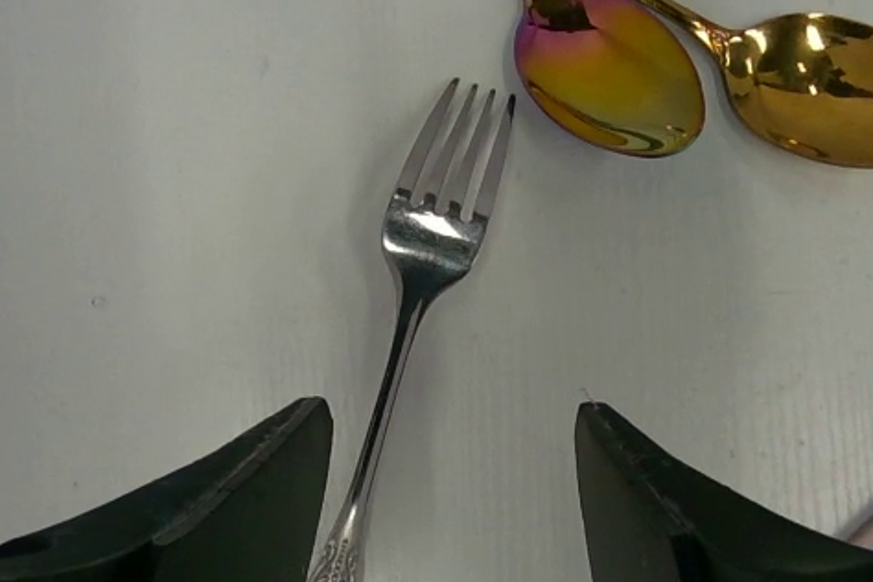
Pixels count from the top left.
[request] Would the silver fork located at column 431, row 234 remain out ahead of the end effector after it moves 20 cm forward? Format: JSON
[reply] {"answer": false}
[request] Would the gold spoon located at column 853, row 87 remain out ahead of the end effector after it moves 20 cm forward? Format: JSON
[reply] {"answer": false}
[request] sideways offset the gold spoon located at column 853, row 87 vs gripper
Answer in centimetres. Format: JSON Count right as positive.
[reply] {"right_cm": 10.7}
